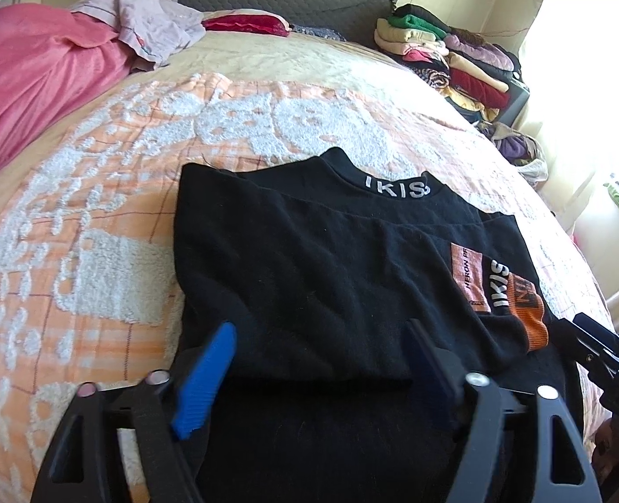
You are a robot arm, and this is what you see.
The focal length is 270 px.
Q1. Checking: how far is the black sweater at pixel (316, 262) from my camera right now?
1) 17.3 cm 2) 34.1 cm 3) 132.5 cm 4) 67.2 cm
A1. 1

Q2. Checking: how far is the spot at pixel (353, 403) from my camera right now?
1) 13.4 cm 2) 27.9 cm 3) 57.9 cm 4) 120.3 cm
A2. 1

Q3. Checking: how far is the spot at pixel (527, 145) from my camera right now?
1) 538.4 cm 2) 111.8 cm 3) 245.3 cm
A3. 2

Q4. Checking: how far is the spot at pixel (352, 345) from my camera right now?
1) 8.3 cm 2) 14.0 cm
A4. 2

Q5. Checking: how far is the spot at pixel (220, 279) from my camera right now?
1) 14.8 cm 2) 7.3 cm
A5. 1

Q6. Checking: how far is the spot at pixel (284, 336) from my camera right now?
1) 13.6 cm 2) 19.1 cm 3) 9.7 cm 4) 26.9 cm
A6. 1

